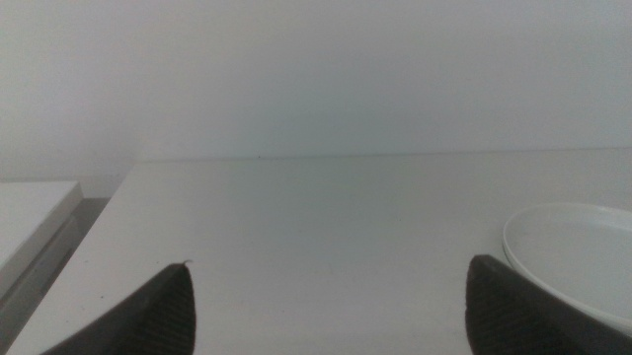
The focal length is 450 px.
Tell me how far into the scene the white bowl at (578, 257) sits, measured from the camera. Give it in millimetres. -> Looks like 417mm.
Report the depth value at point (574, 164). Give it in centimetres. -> 60.3cm.
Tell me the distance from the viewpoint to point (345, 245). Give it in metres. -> Depth: 0.443m.
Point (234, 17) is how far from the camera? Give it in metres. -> The depth is 0.552m.
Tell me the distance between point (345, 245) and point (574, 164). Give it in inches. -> My estimate is 14.4in.
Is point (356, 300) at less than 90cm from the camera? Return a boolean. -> True
